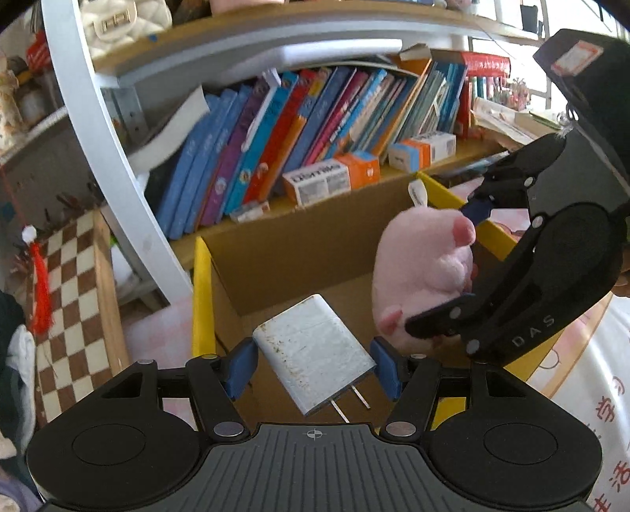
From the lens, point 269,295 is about 31.1 centimetres away.
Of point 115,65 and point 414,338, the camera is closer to point 414,338.
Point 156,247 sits 32.1 centimetres from the camera.
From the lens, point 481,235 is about 21.5 centimetres away.
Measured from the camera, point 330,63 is 35.9 centimetres away.
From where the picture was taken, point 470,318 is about 12.3 centimetres away.
